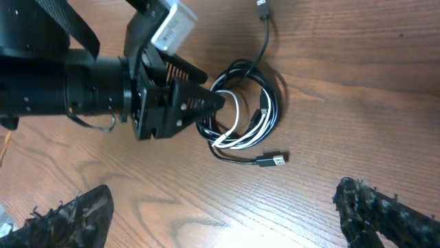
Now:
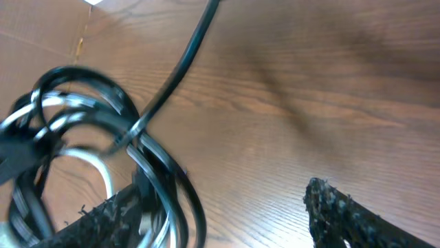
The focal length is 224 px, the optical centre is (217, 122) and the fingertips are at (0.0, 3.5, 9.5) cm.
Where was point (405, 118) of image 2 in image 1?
[325, 93]
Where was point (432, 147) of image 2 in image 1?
[341, 117]
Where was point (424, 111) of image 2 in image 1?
[338, 88]
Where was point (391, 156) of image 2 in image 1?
[312, 125]
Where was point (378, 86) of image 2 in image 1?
[307, 67]
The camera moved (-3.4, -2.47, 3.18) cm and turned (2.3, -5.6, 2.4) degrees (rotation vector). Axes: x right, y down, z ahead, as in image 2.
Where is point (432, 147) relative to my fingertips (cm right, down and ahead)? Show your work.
Same point in image 1: (341, 117)
Lens distortion: small
Corrected for the turn = (341, 117) rotated by (-2.3, 5.6, -2.4) degrees = (371, 120)
Disparity in x = 371 − 432 = -61 px
Pixels from centre = 371 − 217 = 154 px
Depth = (focal length × move right − pixels from centre × move ahead) / disparity = (224 × (-3.4) − 154 × 3.18) / (-61) = (-761.6 − 489.72) / (-61) = -1251.32 / (-61) = 20.5 cm
Right of the camera ≈ 19.9 cm
Down from the camera ≈ 2.3 cm
Offset = (right, down, depth) − fingertips = (19.9, 2.3, 20.5) − (0.0, 3.5, 9.5) = (19.9, -1.2, 11.0) cm
If I closed now, would that point be between the fingertips? no
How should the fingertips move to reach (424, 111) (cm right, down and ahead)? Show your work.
Same point in image 1: (338, 88)
Lens distortion: small
Corrected for the turn = (338, 88) rotated by (-2.3, 5.6, -2.4) degrees = (366, 90)
Disparity in x = 366 − 424 = -58 px
Pixels from centre = 366 − 217 = 149 px
Depth = (focal length × move right − pixels from centre × move ahead) / disparity = (224 × (-3.4) − 149 × 3.18) / (-58) = (-761.6 − 473.82) / (-58) = -1235.42 / (-58) = 21.3 cm
Right of the camera ≈ 19.9 cm
Down from the camera ≈ -1.1 cm
Offset = (right, down, depth) − fingertips = (19.9, -1.1, 21.3) − (0.0, 3.5, 9.5) = (19.9, -4.6, 11.8) cm
If I closed now, would that point be between the fingertips? no
